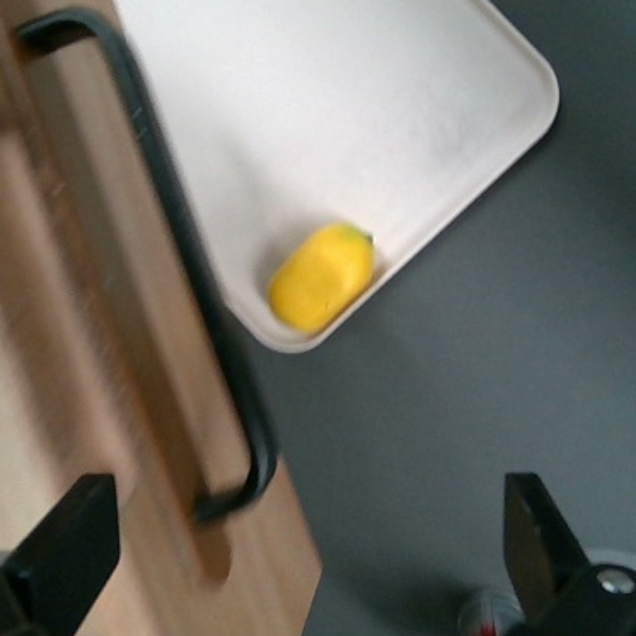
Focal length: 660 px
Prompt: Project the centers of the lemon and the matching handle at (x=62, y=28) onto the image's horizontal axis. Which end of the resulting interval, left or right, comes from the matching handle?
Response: left

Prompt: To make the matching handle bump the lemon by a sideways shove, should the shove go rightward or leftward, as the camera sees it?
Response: rightward

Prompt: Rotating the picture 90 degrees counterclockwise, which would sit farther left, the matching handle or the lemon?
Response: the matching handle

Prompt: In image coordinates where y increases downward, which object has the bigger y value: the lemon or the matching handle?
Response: the lemon

